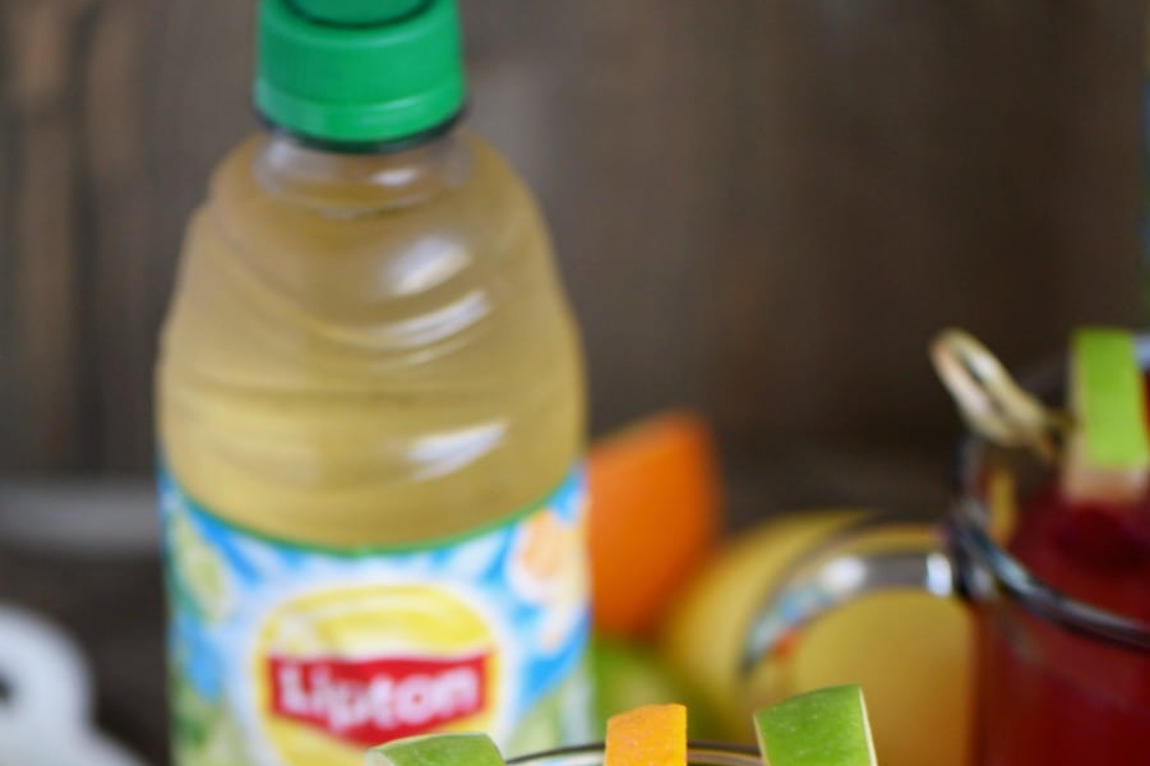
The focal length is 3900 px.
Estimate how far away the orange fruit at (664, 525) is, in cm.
83.2
